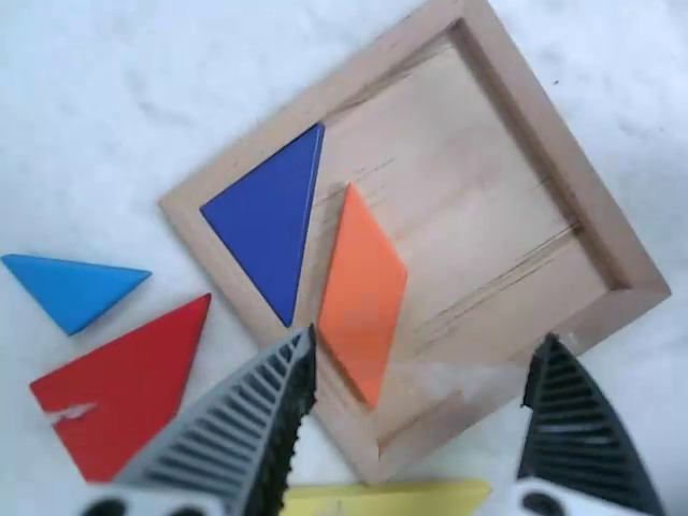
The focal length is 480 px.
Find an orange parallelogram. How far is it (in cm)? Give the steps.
Position in the image: (363, 290)
Edge pixels: (326, 288), (401, 305)
Span in the image = sqrt((401 - 326)^2 + (305 - 288)^2) = 77 px
True span: about 2.6 cm
Distance from the camera = focal length * true span / span in the image = 480 * 2.6 / 77 = 16.2 cm
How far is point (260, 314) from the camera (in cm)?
16.2
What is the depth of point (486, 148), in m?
0.160
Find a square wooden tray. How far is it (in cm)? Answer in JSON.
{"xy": [538, 130], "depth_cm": 15.7}
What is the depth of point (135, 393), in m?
0.164
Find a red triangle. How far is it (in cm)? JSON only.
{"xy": [123, 392], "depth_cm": 16.4}
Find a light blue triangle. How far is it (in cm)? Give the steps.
Position in the image: (76, 287)
Edge pixels: (67, 333), (76, 262)
Span in the image = sqrt((76 - 67)^2 + (333 - 262)^2) = 72 px
True span: about 2.5 cm
Distance from the camera = focal length * true span / span in the image = 480 * 2.5 / 72 = 16.7 cm
